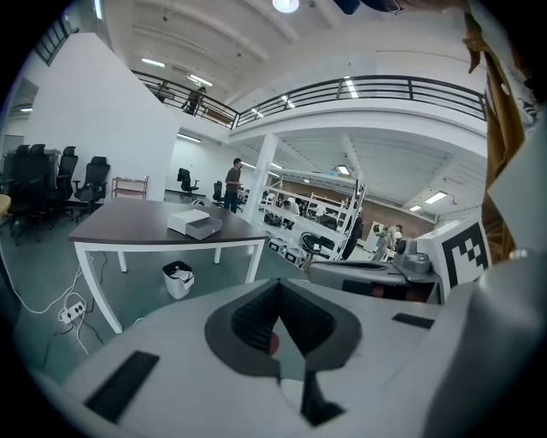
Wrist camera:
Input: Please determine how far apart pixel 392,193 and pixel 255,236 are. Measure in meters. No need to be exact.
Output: 6.17 m
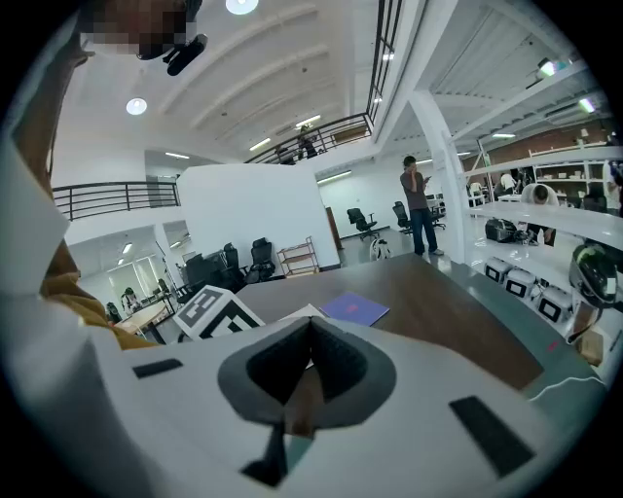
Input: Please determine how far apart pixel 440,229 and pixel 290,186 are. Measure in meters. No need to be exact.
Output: 4.57 m
